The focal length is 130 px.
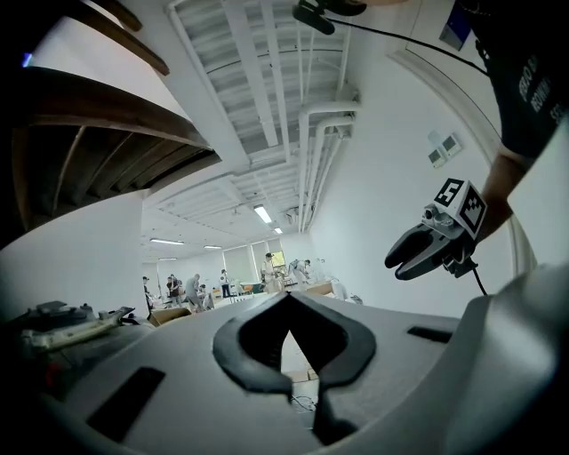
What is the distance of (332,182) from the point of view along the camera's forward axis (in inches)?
84.96

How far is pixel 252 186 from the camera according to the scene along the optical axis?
2.447 metres

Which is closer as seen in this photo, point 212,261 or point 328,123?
point 328,123

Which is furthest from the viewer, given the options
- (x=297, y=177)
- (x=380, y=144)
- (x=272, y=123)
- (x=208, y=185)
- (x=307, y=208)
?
(x=307, y=208)

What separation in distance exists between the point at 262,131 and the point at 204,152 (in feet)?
2.371

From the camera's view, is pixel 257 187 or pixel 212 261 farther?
pixel 212 261

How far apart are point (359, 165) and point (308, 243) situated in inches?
155.78

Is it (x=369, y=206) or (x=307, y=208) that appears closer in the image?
(x=369, y=206)

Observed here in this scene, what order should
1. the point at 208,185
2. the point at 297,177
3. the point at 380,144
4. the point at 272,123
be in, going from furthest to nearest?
1. the point at 297,177
2. the point at 208,185
3. the point at 272,123
4. the point at 380,144

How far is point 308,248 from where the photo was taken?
4.953 metres

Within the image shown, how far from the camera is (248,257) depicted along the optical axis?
5.132 meters

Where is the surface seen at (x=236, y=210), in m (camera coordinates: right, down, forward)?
(-0.993, -0.317, 2.603)

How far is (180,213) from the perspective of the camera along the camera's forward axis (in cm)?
263.8

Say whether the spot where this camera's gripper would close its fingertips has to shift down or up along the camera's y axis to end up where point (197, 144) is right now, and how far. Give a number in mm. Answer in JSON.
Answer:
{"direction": "up", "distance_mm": 724}

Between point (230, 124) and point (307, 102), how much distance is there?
2.164 feet

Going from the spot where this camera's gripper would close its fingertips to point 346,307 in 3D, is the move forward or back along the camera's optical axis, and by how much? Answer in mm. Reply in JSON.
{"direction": "back", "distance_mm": 39}

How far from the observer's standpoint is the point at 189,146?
1.005m

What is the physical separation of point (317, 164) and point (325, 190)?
104.2cm

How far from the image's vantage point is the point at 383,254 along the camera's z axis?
1244 mm

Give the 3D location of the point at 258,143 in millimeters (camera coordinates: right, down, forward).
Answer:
(-325, -966, 1407)

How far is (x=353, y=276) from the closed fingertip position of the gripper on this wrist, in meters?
2.554

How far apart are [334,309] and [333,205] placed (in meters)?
2.497

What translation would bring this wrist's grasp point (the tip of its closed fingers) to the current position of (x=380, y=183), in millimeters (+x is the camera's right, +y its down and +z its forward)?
(847, -440, 934)

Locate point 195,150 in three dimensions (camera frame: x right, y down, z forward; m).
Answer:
(-0.906, -0.752, 1.080)

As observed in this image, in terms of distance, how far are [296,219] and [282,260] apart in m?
1.713

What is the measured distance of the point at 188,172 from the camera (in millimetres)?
1349

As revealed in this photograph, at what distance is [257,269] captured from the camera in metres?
4.931
